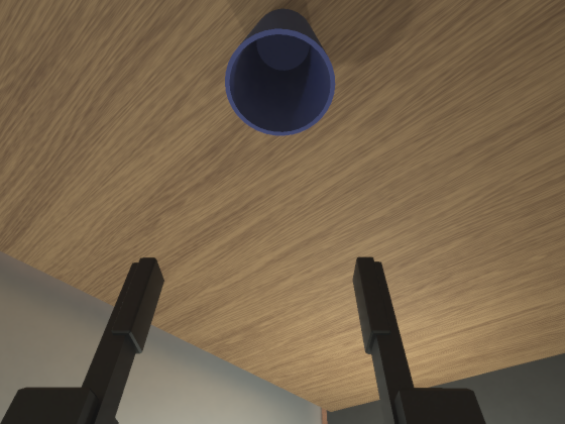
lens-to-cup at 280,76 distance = 29.7 centimeters
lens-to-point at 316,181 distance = 38.9 centimeters
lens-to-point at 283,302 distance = 55.3 centimeters
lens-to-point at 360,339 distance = 62.5 centimeters
